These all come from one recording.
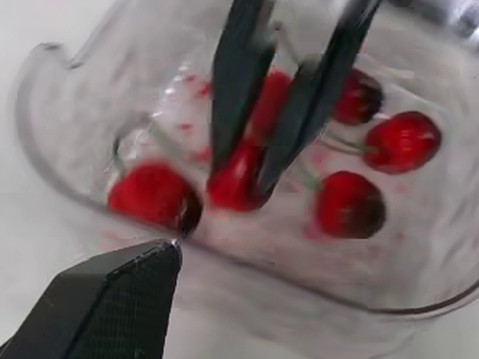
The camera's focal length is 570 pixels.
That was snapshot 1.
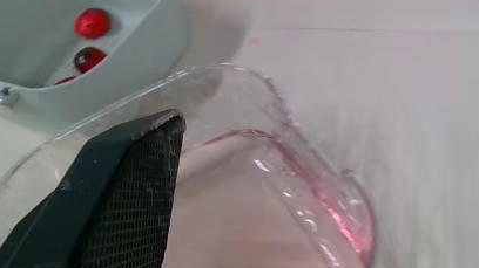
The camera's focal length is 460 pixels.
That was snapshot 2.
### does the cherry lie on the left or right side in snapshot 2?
left

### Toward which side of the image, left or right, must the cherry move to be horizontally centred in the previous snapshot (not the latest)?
left

